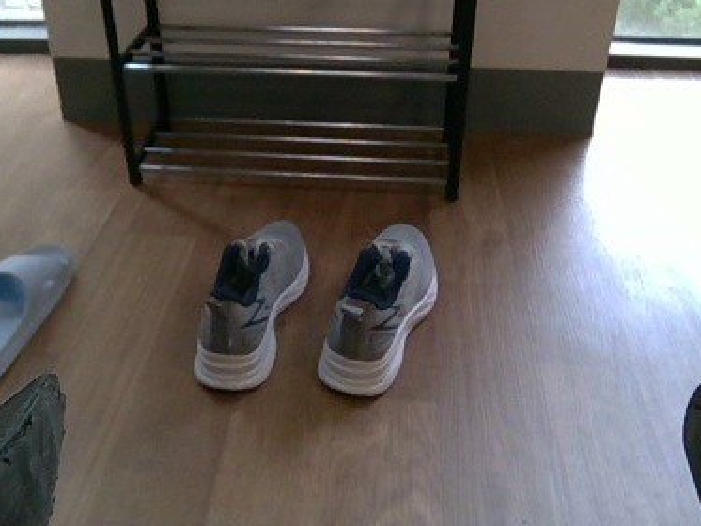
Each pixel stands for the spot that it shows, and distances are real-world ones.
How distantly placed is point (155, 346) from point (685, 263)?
0.704 m

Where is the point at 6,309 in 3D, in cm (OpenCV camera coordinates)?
(-41.5, 5.6, 88.4)

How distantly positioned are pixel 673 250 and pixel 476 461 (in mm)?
493

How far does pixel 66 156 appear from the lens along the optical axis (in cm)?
125.7

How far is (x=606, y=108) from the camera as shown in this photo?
1.442m

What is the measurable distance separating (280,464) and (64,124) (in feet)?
2.962

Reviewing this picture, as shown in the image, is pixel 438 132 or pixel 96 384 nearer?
pixel 96 384

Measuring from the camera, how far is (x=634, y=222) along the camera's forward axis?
1113 millimetres

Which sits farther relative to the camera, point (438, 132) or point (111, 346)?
point (438, 132)

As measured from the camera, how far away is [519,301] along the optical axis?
950mm

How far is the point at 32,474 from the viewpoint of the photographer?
8.7 centimetres

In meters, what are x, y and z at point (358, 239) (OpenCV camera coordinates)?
(0.010, -0.034, 1.061)

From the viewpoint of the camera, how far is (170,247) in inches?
40.83

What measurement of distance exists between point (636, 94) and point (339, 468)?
109.2 centimetres

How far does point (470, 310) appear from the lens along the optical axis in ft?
3.063

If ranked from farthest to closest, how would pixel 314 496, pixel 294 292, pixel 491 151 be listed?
pixel 491 151, pixel 294 292, pixel 314 496

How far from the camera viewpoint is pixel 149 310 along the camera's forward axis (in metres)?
0.918

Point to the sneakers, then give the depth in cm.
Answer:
(252, 303), 80.5 cm
